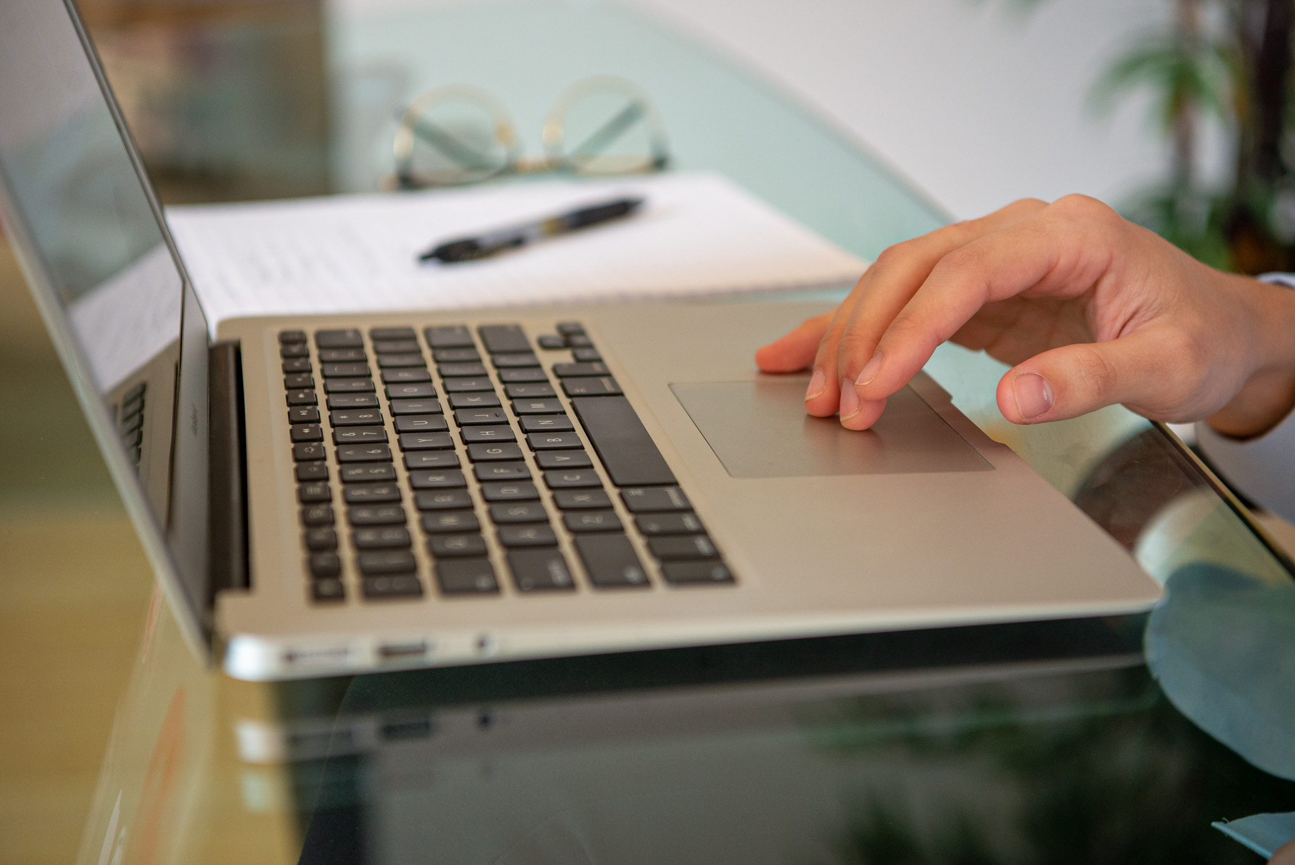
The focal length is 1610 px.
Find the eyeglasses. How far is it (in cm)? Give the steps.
Pixel: (494, 142)
Edges: (393, 145), (665, 127)
Apparent size = sqrt((665 - 393)**2 + (145 - 127)**2) = 273 px
Physical size ~ 14.9 cm
Distance from the camera = focal length * physical size / apparent size = 1610 * 14.9 / 273 = 87.9 cm
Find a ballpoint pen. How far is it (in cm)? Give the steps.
Pixel: (530, 232)
Edges: (421, 260), (641, 201)
Apparent size = sqrt((641 - 421)**2 + (260 - 201)**2) = 228 px
Physical size ~ 9.9 cm
Distance from the camera = focal length * physical size / apparent size = 1610 * 9.9 / 228 = 69.9 cm
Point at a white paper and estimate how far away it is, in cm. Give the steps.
Pixel: (540, 271)
Edges: (183, 255), (861, 260)
Apparent size = sqrt((861 - 183)**2 + (260 - 255)**2) = 678 px
Physical size ~ 29.0 cm
Distance from the camera = focal length * physical size / apparent size = 1610 * 29.0 / 678 = 68.9 cm
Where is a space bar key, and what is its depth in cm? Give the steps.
Pixel: (622, 442)
Edges: (584, 397), (657, 483)
Apparent size = sqrt((657 - 584)**2 + (483 - 397)**2) = 113 px
Physical size ~ 3.4 cm
Distance from the camera = focal length * physical size / apparent size = 1610 * 3.4 / 113 = 48.4 cm
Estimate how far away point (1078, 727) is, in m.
0.419
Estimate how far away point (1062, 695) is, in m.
0.425
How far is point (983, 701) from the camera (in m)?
0.423
